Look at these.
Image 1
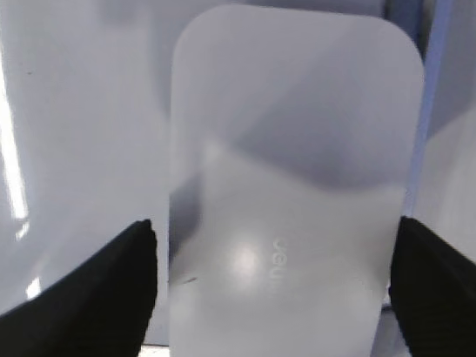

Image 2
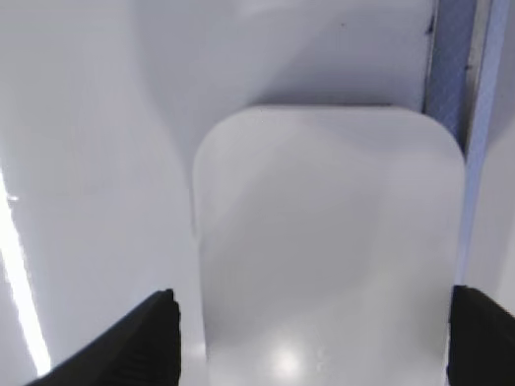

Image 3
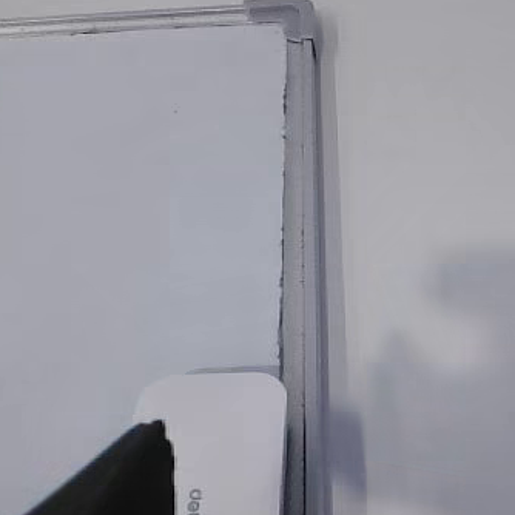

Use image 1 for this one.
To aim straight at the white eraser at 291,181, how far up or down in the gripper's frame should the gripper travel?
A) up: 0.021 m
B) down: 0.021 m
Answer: A
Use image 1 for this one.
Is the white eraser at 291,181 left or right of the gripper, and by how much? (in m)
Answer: right: 0.005 m
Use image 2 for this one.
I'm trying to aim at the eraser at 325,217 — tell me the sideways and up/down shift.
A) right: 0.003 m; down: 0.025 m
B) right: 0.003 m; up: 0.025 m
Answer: B
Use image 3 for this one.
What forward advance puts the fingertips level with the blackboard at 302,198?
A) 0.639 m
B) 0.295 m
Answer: B
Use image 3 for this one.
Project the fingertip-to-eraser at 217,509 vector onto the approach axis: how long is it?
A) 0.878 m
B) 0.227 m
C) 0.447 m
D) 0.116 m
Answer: D
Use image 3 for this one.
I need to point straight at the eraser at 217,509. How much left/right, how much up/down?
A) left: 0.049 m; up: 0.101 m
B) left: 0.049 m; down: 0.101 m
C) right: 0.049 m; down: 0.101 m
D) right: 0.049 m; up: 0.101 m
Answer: B
